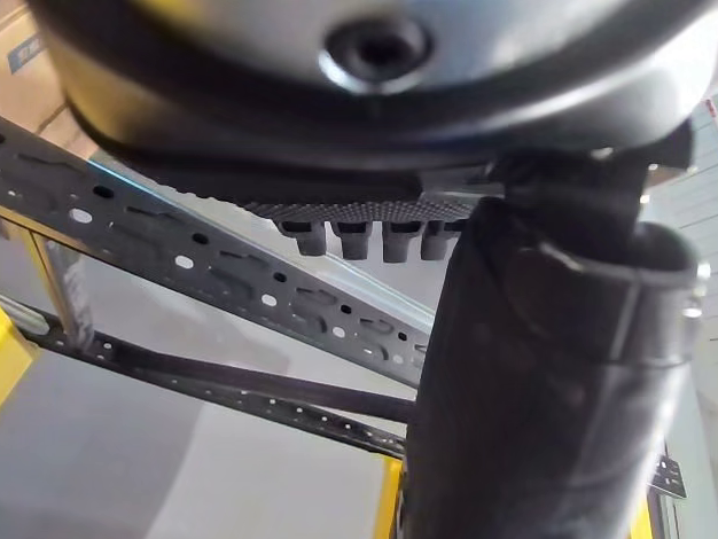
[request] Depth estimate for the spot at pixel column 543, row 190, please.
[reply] Around 5.0 cm.
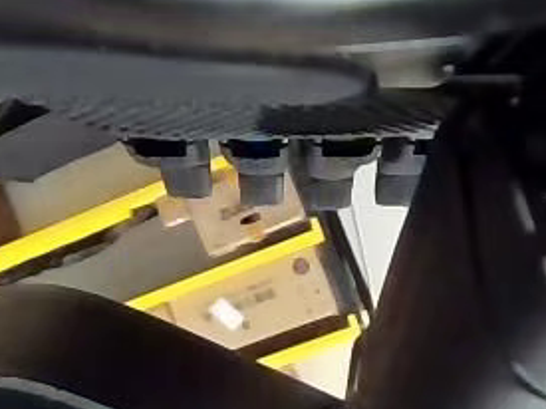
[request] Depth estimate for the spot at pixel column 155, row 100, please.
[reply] Around 7.1 cm.
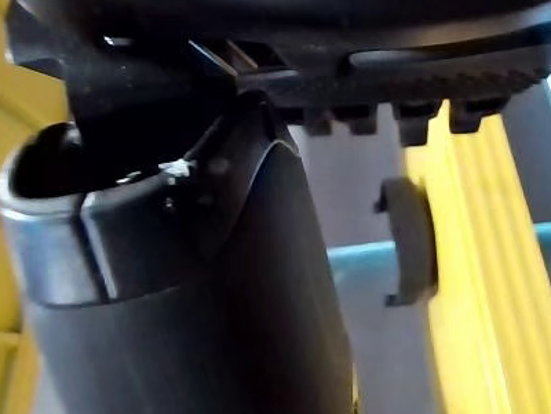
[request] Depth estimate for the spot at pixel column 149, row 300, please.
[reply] Around 6.0 cm.
